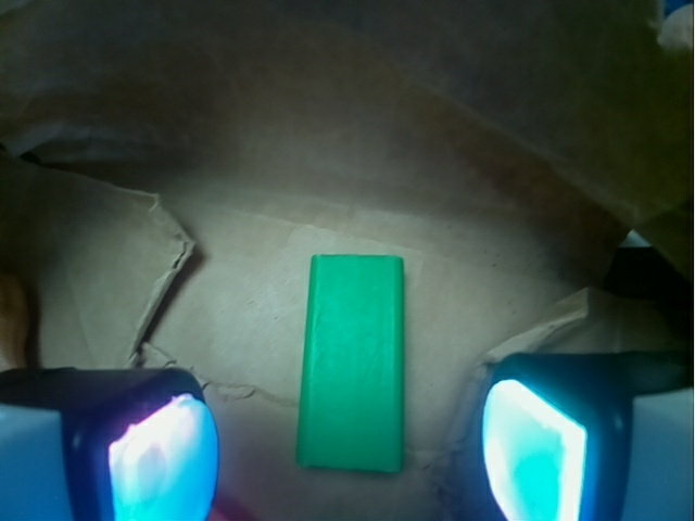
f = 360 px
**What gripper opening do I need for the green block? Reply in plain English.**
Looks like 29 mm.

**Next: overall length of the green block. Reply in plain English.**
Looks like 61 mm.

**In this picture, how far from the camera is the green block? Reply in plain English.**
That's 101 mm.

